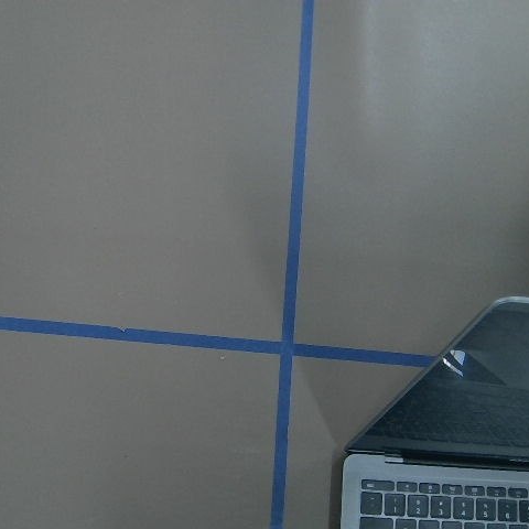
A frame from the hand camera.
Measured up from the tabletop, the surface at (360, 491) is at 1.7 cm.
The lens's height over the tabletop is 40.1 cm.
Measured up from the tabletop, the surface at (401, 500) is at 1.9 cm.
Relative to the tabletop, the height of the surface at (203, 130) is 0.0 cm.
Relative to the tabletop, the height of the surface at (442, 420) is 3.3 cm.
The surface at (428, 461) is 2.0 cm above the tabletop.
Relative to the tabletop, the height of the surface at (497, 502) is 1.8 cm.
